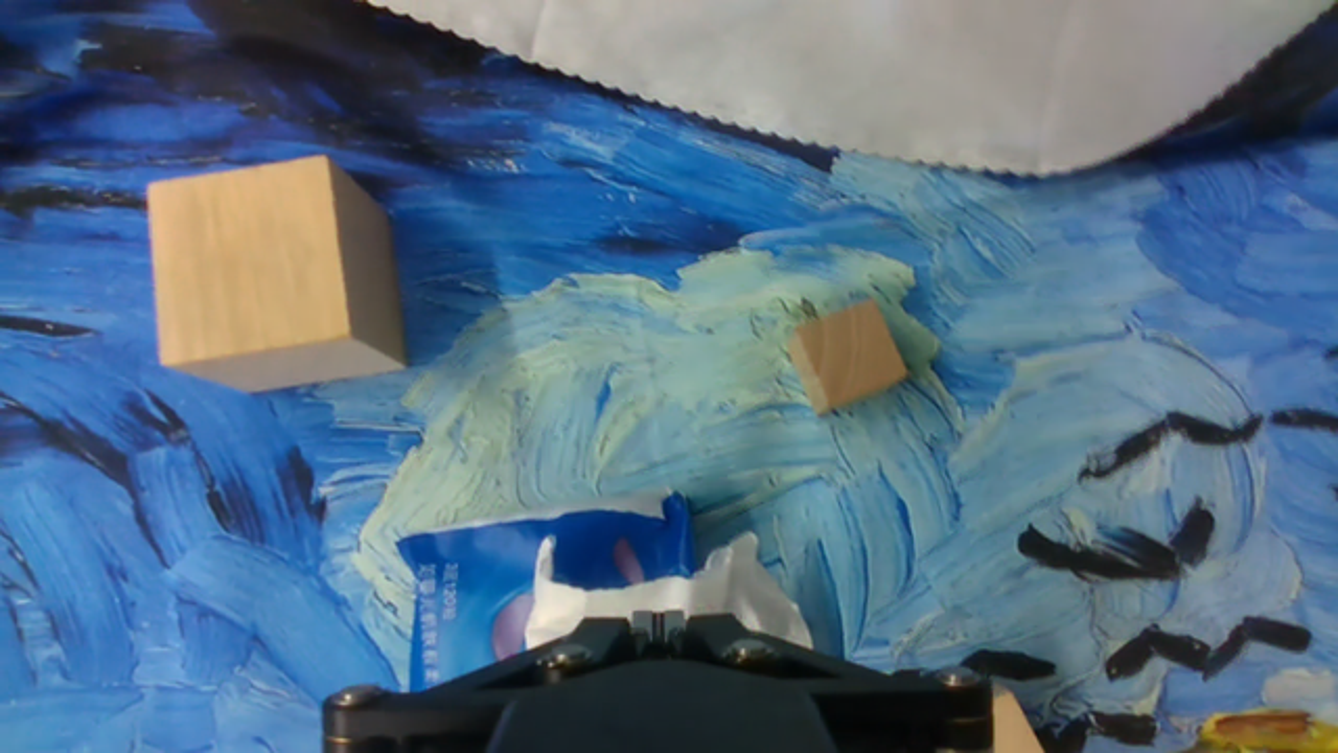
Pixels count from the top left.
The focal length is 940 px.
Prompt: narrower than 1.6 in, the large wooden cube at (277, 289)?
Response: No.

